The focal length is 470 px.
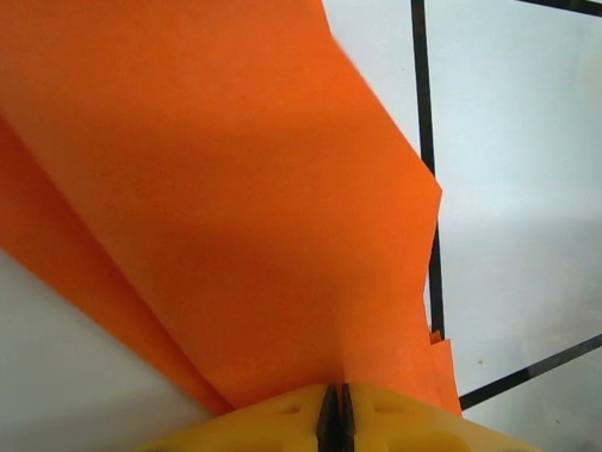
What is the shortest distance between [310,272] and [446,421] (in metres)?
0.03

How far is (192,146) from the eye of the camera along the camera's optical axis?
2.85 inches

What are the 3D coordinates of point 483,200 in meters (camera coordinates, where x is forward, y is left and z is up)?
(0.113, -0.045, 0.006)

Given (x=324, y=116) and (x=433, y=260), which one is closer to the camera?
(x=324, y=116)

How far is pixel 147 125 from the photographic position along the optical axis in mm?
69

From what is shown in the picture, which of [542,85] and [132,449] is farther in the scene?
[542,85]

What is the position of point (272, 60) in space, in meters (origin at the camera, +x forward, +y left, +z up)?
(0.078, 0.005, 0.027)

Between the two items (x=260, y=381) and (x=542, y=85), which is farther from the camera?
(x=542, y=85)

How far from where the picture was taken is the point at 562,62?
12.6 cm

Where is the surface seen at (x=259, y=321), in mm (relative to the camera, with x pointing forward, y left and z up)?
(81, 7, -16)

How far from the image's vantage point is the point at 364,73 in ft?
0.31

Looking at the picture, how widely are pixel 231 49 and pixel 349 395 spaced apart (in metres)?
0.06

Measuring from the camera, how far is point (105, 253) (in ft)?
0.23

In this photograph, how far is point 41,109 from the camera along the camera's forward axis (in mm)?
63

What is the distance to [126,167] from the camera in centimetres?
6.9

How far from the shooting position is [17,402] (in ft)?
0.23

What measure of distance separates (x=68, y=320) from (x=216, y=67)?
0.04m

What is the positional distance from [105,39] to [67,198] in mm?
22

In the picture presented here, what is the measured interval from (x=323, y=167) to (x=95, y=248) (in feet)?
0.13

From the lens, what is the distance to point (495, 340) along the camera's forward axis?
4.62 inches
